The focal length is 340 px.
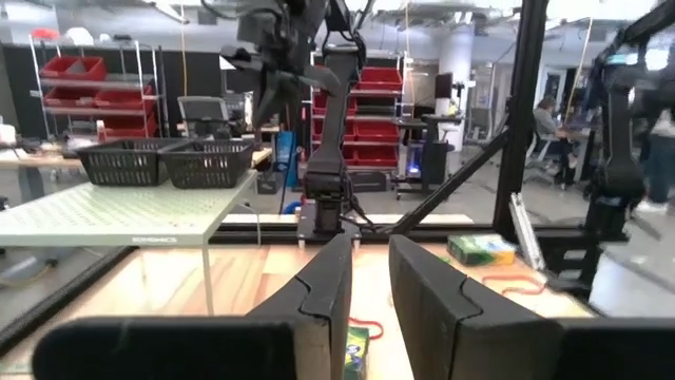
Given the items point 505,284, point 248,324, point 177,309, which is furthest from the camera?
point 505,284

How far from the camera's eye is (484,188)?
3.990m

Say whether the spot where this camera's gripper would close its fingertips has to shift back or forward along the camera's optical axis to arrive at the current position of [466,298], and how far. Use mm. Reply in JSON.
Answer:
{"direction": "back", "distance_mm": 45}

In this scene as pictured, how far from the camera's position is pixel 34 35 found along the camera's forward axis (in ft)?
12.510

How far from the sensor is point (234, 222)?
720 mm

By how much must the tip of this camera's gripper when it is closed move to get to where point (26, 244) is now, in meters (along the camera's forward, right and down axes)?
(0.201, -0.298, 0.028)

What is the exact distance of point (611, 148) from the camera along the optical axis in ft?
2.227

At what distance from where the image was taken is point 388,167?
3.967m

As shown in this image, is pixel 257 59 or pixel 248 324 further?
pixel 257 59

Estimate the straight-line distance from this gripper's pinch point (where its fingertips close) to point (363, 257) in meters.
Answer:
0.533

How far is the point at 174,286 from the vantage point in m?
0.514

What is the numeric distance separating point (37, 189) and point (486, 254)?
2707 millimetres

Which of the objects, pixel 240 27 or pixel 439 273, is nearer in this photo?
pixel 439 273

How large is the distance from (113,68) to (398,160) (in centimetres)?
356.2

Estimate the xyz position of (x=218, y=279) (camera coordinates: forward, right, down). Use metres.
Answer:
(0.538, -0.192, 0.136)

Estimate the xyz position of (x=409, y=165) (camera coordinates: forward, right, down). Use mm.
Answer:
(3917, 794, -320)

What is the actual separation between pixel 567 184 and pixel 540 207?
1242 millimetres

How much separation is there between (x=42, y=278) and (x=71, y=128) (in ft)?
7.794

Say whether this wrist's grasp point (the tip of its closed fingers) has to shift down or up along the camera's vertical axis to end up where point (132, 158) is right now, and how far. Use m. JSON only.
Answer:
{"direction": "up", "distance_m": 0.067}

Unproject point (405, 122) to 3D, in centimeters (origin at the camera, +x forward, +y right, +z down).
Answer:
(380.2, 72.5, -78.0)

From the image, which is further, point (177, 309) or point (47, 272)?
point (47, 272)

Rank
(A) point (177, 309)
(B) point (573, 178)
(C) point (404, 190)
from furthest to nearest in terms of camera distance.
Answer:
1. (B) point (573, 178)
2. (C) point (404, 190)
3. (A) point (177, 309)

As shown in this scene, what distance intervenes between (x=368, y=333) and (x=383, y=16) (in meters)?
4.539

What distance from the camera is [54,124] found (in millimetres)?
3774

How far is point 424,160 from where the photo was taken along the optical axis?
3702 millimetres

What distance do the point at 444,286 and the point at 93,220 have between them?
393 mm

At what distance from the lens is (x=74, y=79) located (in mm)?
3744
